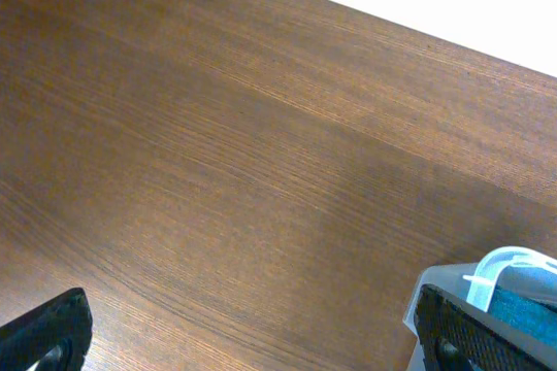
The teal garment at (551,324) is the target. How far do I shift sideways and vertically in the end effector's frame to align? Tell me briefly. Move 19.6 cm to the right and 10.6 cm down.
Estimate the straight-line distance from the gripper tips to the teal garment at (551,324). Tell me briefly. Roughly 24.0 cm.
